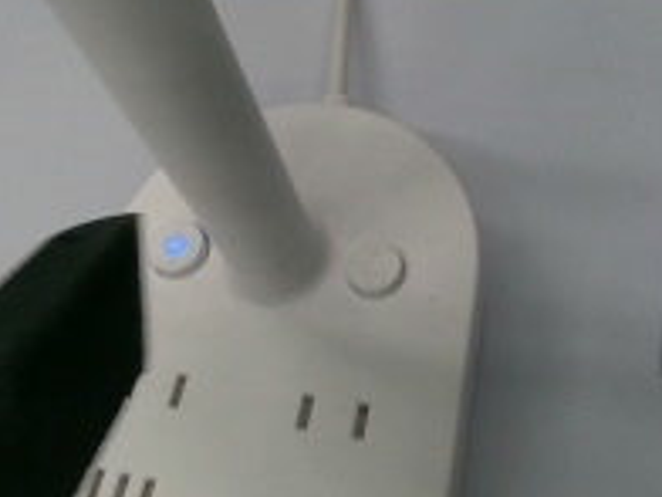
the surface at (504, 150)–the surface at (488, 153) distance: 0.5 cm
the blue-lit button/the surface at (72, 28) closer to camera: the surface at (72, 28)
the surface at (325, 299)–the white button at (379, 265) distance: 1.5 cm
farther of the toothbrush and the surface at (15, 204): toothbrush not visible
